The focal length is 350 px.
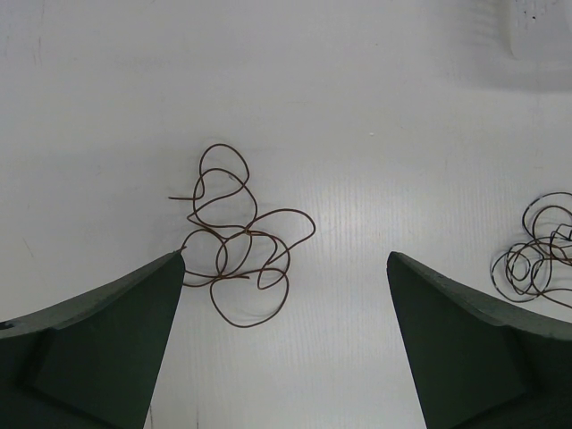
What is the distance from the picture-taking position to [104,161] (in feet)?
0.989

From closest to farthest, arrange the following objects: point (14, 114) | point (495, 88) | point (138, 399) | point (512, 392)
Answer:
point (512, 392), point (138, 399), point (14, 114), point (495, 88)

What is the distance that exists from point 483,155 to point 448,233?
0.269ft

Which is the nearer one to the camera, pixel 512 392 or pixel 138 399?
pixel 512 392

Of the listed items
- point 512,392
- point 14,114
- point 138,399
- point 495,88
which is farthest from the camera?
point 495,88

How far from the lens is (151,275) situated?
0.116 metres

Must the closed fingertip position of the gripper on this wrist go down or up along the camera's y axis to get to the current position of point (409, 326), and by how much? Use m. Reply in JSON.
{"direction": "down", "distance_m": 0.021}

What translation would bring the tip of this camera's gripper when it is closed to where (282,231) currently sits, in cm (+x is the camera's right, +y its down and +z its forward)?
(-0.3, -0.6, 16.9)

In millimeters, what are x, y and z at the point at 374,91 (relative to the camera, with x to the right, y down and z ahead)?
(79, -118, 321)

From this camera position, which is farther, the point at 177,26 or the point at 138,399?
the point at 177,26

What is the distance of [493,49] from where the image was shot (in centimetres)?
32.9

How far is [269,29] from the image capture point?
31.0cm

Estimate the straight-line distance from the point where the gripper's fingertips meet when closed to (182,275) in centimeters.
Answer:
4.4

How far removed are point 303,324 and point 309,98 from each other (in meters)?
0.206

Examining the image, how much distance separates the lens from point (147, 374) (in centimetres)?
11.3

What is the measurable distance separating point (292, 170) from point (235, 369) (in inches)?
7.46

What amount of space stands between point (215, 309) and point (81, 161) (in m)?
0.174

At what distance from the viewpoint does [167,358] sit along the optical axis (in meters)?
0.314

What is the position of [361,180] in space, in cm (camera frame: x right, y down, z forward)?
(6.8, -3.6, 32.3)

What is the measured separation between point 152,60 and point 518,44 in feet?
1.112

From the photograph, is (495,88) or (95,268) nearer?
(95,268)

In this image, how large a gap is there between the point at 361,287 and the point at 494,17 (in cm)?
28.4

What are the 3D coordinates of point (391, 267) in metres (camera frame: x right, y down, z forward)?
(0.043, 0.020, 0.147)

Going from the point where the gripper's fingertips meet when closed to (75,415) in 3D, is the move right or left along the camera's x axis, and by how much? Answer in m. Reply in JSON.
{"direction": "left", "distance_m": 0.046}

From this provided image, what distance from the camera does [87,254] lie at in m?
0.303

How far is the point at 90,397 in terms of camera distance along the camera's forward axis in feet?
0.267

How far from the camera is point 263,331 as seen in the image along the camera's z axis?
12.65 inches
